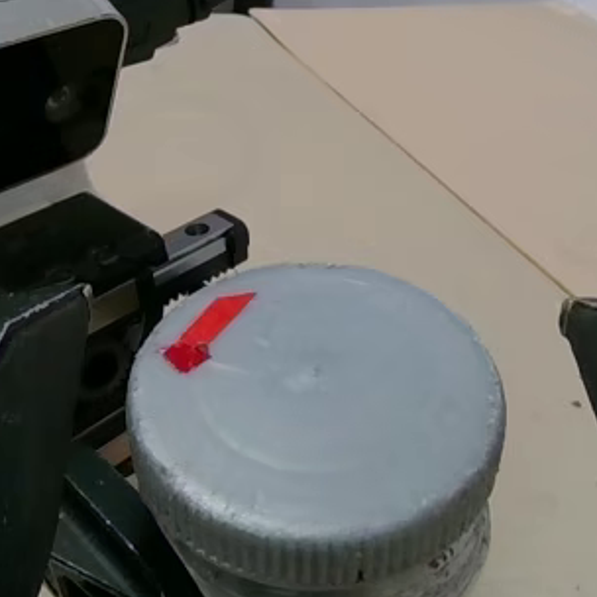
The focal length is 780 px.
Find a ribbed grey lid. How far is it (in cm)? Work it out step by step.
Pixel: (326, 452)
Opposite edges: (130, 426), (503, 426)
Apparent span = 503 − 130 = 373 px
Physical span ≈ 4.7 cm
Depth = focal length × physical span / apparent span = 780 × 4.7 / 373 = 9.8 cm
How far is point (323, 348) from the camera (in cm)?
10.4
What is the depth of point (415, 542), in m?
0.09
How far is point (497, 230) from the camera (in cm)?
45.9
